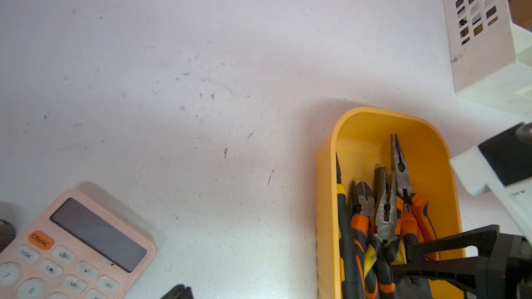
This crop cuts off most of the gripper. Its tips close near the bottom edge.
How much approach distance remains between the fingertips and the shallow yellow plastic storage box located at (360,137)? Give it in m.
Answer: 0.21 m
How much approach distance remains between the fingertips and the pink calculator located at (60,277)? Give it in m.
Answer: 0.06 m
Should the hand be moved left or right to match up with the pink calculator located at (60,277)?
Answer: Left
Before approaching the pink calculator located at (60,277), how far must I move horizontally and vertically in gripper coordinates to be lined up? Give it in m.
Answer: Left by 0.18 m; down by 0.06 m
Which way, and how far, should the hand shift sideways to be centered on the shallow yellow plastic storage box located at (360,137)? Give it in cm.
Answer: Right by 9 cm
